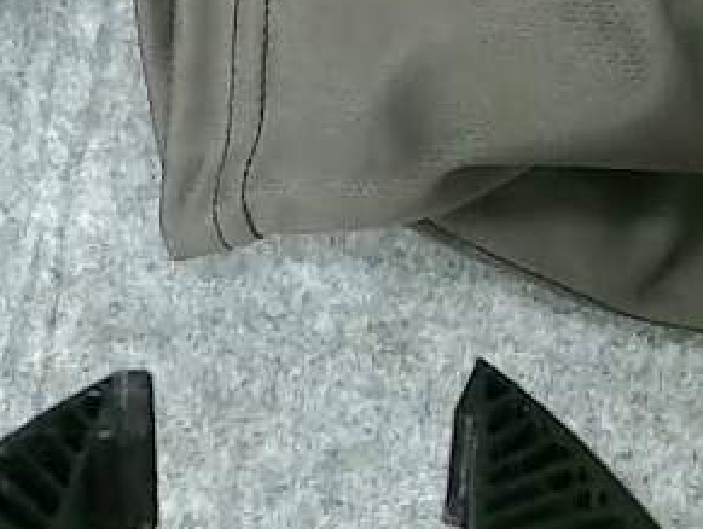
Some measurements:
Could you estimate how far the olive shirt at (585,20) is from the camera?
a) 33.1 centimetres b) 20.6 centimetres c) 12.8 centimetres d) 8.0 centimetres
b

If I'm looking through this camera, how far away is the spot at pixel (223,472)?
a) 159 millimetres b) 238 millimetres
b

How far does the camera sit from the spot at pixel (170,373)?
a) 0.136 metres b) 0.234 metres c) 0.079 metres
b

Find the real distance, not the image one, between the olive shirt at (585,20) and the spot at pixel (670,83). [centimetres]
1.9 centimetres

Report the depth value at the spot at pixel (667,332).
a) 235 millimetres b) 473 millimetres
a

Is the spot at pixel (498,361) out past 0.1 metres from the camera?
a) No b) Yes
b

